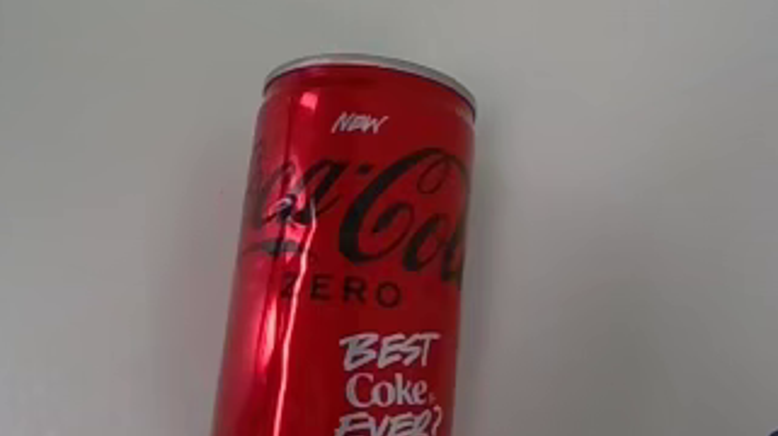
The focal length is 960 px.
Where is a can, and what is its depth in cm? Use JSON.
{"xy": [342, 306], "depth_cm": 19.2}
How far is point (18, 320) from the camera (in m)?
0.226
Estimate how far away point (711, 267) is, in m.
0.262
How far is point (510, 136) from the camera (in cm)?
26.2
